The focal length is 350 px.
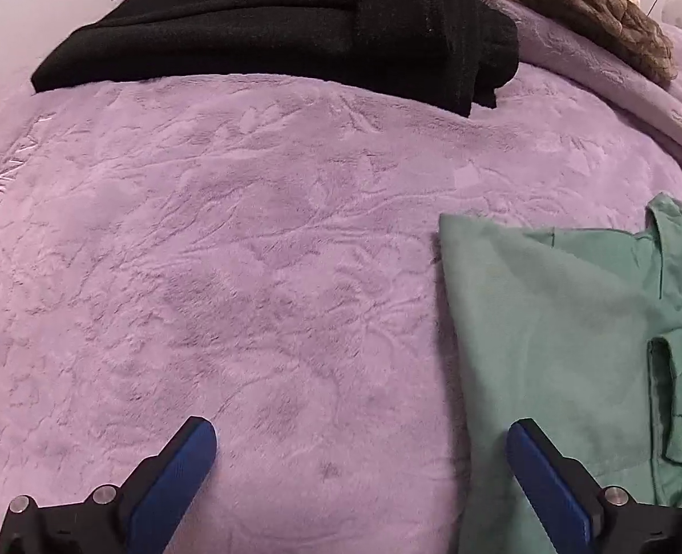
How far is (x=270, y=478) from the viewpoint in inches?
4.47

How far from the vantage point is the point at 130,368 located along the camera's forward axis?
4.94 inches

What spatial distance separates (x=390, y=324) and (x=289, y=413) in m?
0.056

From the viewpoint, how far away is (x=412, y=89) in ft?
0.659

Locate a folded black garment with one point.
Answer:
(312, 15)

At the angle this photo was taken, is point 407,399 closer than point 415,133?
Yes

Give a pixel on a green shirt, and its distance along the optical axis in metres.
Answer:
(574,340), 0.140 metres

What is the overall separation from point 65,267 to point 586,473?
234 mm

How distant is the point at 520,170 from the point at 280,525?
0.236 metres

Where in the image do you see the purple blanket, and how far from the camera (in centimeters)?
(221, 283), 14.6 centimeters

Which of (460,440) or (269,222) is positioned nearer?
(460,440)

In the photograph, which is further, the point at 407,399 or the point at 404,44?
the point at 404,44

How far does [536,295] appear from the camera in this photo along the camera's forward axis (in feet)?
0.471

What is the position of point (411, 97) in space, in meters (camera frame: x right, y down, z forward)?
(0.045, -0.120, 0.204)

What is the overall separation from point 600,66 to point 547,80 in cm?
9.0

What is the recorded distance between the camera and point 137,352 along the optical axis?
0.423 feet

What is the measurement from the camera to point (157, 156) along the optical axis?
175 mm

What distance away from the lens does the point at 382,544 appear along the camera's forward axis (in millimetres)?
105

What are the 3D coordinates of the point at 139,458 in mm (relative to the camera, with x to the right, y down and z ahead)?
(-84, 71, 109)

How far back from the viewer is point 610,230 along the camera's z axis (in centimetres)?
17.7
